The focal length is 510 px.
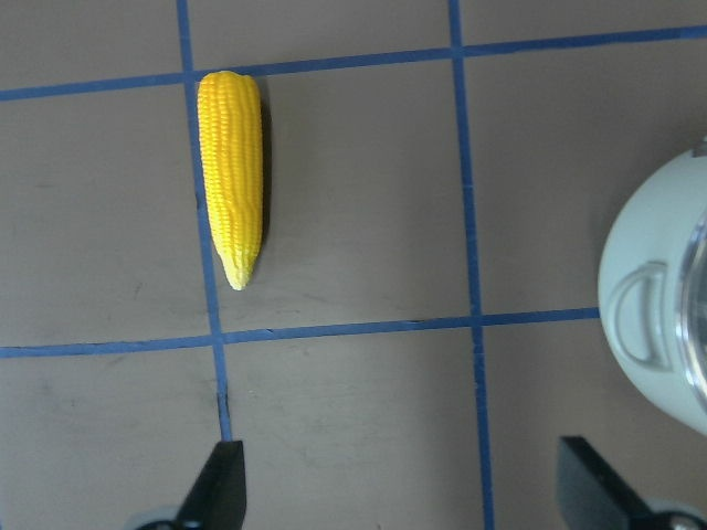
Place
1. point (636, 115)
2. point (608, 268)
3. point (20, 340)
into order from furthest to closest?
1. point (20, 340)
2. point (636, 115)
3. point (608, 268)

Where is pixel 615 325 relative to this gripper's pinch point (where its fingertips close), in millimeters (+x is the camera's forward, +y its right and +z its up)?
(203, 171, 15)

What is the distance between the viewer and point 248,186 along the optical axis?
0.44 metres

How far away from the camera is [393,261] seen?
0.47m

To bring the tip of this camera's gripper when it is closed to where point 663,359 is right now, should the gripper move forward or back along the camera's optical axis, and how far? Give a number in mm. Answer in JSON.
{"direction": "forward", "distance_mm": 172}

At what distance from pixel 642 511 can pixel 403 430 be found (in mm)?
385

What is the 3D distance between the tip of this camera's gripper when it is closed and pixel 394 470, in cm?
35.2

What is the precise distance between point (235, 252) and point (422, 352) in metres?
0.19

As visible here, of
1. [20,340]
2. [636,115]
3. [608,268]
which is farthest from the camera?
[20,340]

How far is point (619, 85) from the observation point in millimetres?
449

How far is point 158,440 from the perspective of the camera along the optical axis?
0.49m

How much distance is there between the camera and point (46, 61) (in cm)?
46.8

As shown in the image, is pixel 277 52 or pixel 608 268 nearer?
pixel 608 268

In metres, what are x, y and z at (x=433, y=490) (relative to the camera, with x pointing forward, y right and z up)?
(0.483, 0.071, -0.215)

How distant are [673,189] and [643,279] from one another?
0.07 meters

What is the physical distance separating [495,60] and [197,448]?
0.45m

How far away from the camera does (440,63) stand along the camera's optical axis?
17.89 inches

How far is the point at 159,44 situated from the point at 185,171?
116 mm

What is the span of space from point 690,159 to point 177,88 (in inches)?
16.64

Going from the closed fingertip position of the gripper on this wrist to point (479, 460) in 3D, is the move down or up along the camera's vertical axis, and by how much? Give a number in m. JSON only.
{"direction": "down", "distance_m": 0.126}

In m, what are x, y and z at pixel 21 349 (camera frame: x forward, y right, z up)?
(0.490, -0.324, -0.082)

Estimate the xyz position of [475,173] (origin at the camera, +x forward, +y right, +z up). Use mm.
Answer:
(460, 106, 81)

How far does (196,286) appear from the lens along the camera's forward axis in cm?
48.0

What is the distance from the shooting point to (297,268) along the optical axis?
1.557 feet

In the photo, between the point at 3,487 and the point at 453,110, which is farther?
the point at 3,487

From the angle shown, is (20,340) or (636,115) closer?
(636,115)

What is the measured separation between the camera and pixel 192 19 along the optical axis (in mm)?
461
